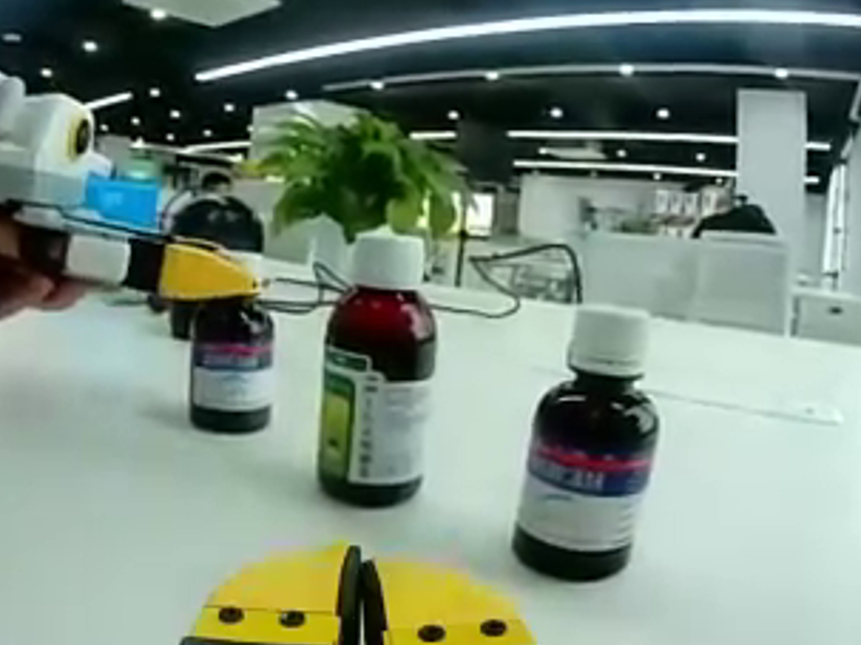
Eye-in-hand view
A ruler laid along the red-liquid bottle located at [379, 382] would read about 4.6 inches.
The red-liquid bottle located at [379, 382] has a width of 1.8 inches.
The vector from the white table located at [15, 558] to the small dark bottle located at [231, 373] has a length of 6.4 inches.
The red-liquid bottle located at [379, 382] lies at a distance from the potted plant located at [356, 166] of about 29.8 inches.
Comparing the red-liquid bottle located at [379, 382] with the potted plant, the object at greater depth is the potted plant.
